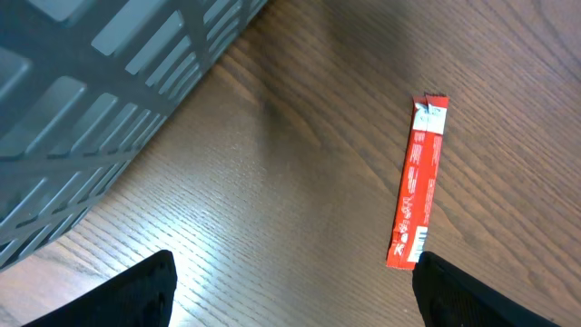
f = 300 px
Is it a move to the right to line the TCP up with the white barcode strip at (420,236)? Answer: yes
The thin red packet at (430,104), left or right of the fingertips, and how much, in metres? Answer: 0.124 m right
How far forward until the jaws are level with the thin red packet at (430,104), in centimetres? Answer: around 18.9 cm
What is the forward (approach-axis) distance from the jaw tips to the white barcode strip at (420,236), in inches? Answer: around 5.3 in
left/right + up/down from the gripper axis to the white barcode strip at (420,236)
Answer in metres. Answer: 0.113 m right, 0.099 m down
